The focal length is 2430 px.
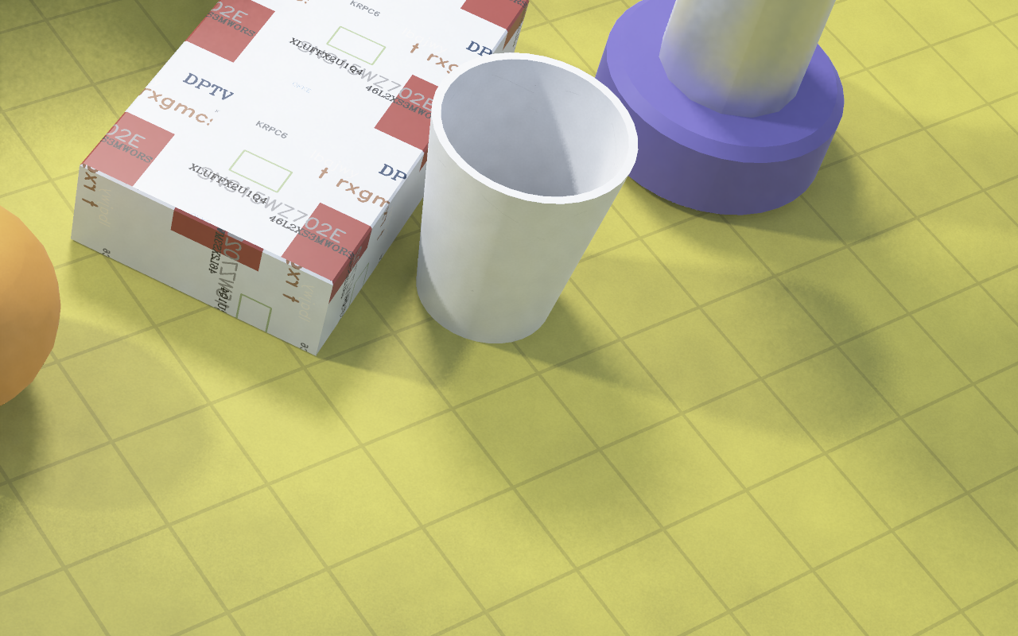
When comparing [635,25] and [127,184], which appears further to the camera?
[635,25]

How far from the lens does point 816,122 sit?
34.27 inches

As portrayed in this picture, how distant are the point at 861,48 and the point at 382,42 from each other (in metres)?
0.21

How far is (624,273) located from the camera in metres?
0.85

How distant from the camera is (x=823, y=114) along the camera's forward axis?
874 millimetres

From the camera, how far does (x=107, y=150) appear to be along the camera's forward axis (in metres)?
0.78

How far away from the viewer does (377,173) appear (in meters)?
0.80

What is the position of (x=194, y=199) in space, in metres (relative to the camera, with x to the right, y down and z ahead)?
(-0.101, -0.038, 0.778)

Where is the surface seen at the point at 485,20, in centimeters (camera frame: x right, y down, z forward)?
(-0.8, -10.6, 86.5)

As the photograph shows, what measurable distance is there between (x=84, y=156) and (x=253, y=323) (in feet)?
0.30

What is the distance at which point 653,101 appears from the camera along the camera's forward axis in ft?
2.82

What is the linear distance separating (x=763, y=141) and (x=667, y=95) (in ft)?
0.12

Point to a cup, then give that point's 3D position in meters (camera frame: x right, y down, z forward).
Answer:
[499,231], at (-0.003, -0.027, 0.764)

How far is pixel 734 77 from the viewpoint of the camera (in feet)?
2.79

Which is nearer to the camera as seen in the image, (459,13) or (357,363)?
(357,363)

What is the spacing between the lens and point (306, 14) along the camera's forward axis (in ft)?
2.78
